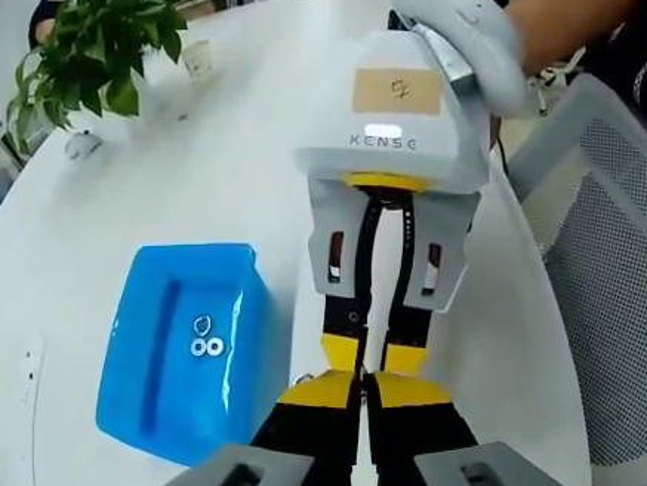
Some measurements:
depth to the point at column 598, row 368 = 181mm
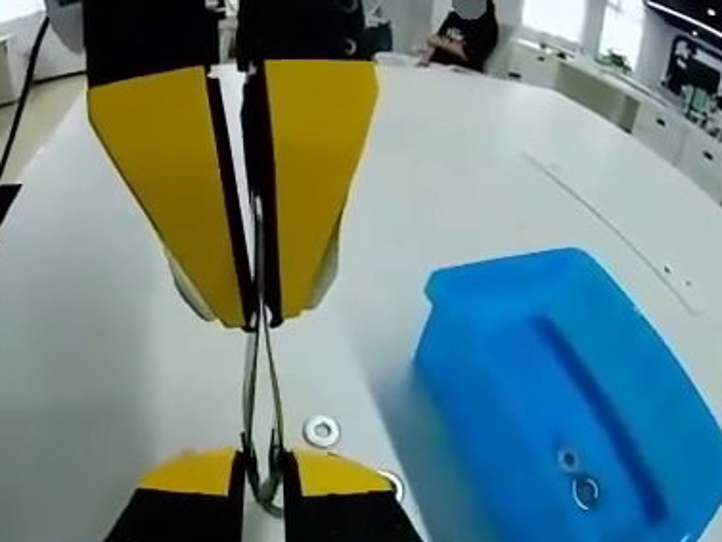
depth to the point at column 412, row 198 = 341mm
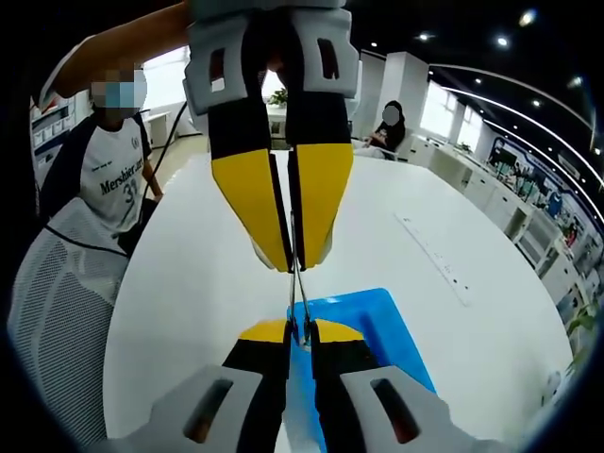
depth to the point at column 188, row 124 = 3413mm
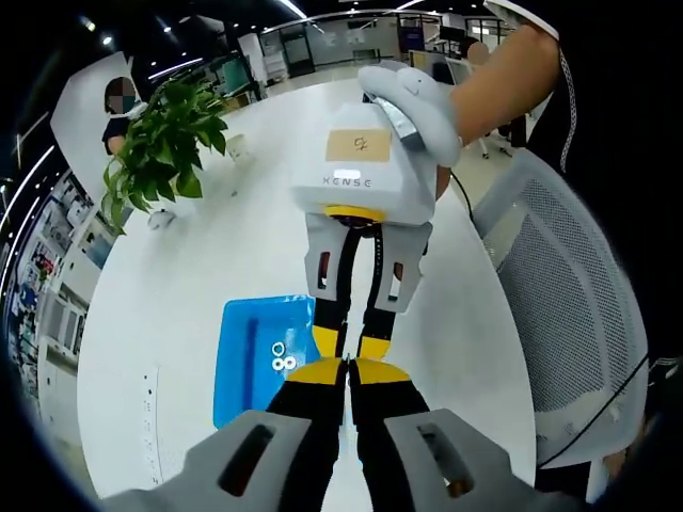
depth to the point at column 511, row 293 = 281mm
